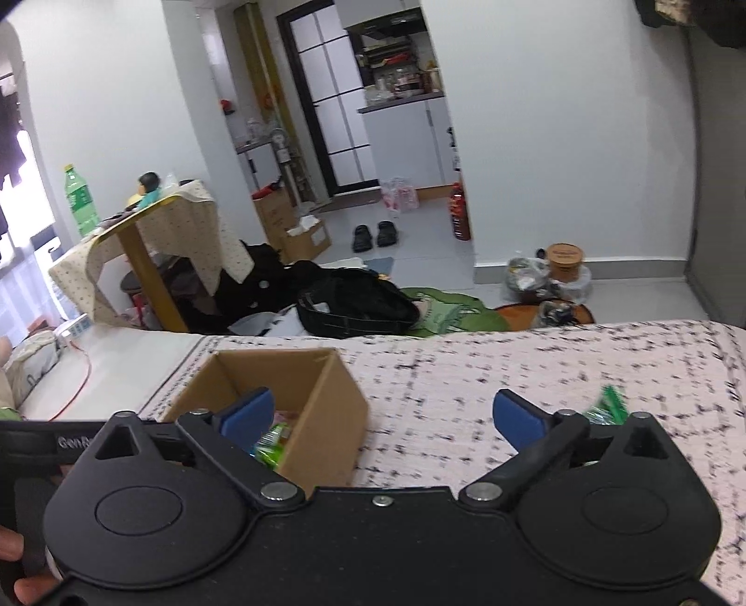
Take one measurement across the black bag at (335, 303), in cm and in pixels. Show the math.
True size: about 36.9 cm
Opposite edges: (297, 306), (408, 299)
Size in pixels = sqrt((408 - 297)^2 + (306 - 299)^2) = 111 px
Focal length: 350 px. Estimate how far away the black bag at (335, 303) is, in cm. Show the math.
Depth = focal length * true size / size in pixels = 350 * 36.9 / 111 = 116.4 cm
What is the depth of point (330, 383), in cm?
26.6
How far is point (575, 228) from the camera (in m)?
1.12
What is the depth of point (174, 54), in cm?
109.7
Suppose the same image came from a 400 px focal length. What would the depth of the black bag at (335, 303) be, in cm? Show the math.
Depth = focal length * true size / size in pixels = 400 * 36.9 / 111 = 133.0 cm
